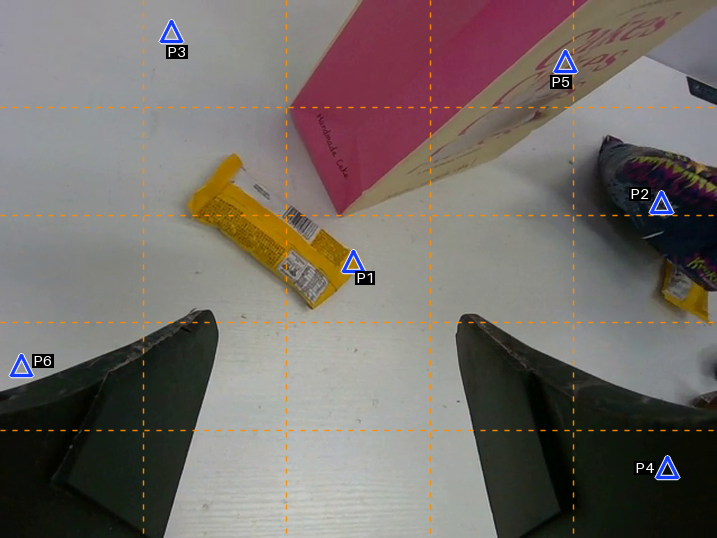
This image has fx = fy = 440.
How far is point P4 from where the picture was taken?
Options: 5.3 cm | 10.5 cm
5.3 cm

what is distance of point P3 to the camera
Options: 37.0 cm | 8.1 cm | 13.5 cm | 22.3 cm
37.0 cm

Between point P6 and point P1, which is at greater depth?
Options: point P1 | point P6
point P1

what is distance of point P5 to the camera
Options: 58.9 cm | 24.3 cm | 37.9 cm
24.3 cm

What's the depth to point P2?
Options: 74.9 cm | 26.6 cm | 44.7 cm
44.7 cm

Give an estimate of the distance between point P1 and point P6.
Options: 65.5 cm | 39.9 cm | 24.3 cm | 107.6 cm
24.3 cm

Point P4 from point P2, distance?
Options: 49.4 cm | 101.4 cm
49.4 cm

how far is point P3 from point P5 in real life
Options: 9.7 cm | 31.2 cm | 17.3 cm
31.2 cm

